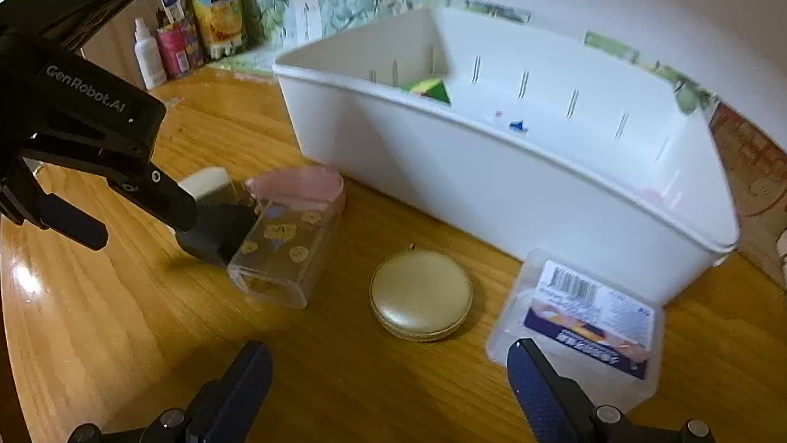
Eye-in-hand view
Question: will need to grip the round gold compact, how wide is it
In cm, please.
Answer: around 5 centimeters

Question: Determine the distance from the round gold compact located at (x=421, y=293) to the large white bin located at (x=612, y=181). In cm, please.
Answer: around 11 centimeters

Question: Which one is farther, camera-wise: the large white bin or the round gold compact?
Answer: the round gold compact

